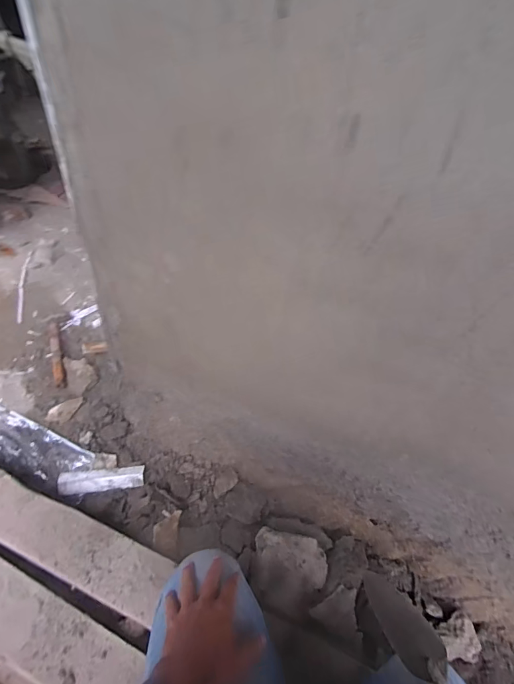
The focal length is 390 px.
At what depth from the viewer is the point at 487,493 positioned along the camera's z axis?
629 mm

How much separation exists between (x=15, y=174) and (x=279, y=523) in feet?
5.973

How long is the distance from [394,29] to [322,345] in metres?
0.367

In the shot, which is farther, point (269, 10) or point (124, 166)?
point (124, 166)

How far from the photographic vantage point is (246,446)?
915 millimetres

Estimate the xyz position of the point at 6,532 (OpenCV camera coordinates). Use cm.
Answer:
(-52.7, 40.2, 82.5)

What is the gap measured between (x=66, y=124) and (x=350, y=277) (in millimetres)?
444

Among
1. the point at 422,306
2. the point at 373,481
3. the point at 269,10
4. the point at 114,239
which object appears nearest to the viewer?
the point at 269,10

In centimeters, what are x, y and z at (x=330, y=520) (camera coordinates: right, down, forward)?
(17.7, 42.7, 93.5)

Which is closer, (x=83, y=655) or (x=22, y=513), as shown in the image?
(x=83, y=655)

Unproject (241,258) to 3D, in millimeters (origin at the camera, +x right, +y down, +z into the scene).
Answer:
(-22, -117, 549)

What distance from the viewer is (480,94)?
0.318 metres

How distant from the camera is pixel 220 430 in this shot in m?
0.921

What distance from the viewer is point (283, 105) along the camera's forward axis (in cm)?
38.7

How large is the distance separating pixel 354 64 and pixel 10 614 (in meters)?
1.000

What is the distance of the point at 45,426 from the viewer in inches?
43.13

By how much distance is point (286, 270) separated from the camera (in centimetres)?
52.3

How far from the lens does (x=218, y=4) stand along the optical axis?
1.154ft

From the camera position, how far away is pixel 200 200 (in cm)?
51.3

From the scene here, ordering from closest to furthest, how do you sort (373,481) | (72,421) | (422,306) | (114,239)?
(422,306) < (114,239) < (373,481) < (72,421)

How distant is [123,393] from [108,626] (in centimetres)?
55.2

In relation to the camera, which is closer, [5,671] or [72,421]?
[5,671]

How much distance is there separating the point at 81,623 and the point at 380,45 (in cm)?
96.5
